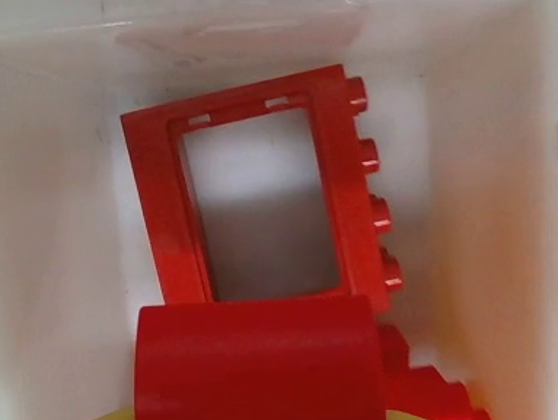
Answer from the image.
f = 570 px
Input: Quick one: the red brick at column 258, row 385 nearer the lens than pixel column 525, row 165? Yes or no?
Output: Yes
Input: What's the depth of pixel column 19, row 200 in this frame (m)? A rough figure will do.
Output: 0.12
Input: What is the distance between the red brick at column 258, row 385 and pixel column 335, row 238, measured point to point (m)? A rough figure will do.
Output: 0.08
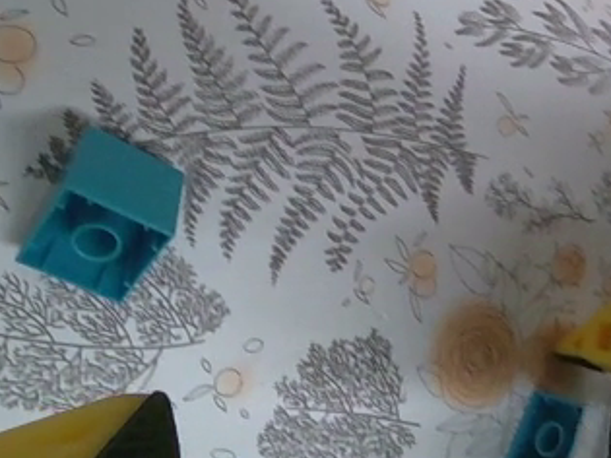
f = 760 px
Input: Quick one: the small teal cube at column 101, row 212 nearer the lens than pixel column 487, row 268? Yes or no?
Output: Yes
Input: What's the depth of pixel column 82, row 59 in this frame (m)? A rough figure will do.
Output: 0.23
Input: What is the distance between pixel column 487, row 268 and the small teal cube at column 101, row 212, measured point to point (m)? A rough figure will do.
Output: 0.15
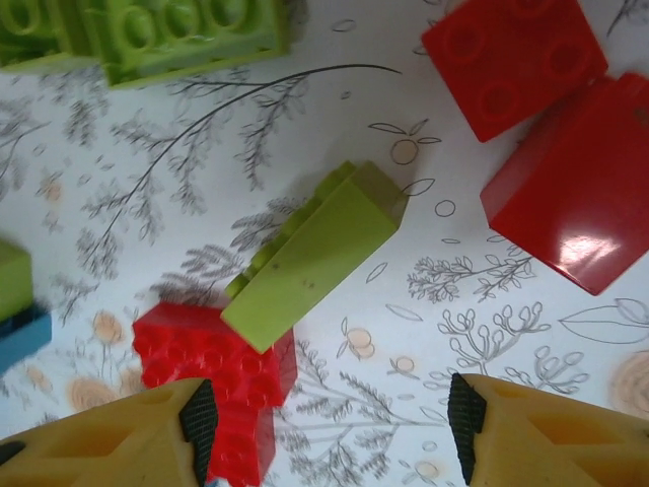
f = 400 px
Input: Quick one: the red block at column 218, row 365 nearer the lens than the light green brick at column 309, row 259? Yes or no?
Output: No
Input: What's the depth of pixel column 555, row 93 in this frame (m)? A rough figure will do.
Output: 0.09
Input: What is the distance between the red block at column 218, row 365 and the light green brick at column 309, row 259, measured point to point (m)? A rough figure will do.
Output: 0.07
